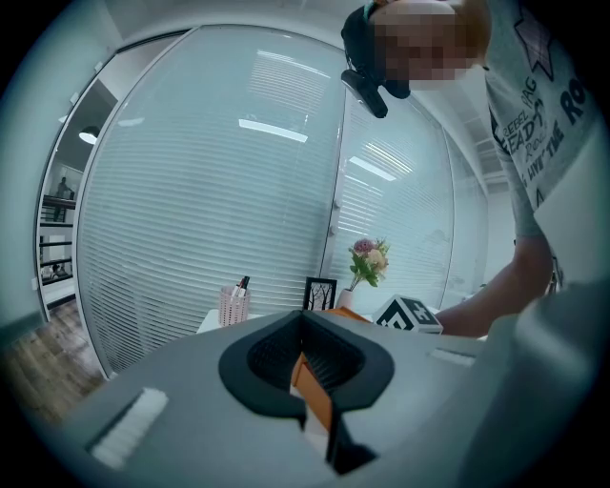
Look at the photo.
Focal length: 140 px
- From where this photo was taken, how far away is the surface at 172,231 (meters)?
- 0.373 m
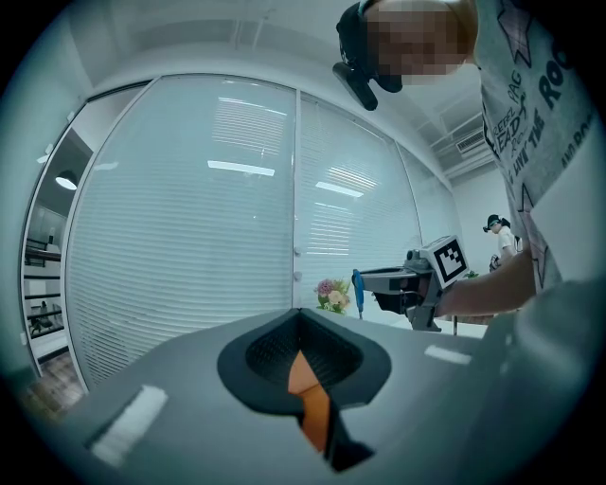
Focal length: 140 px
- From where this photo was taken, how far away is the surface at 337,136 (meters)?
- 0.851 m
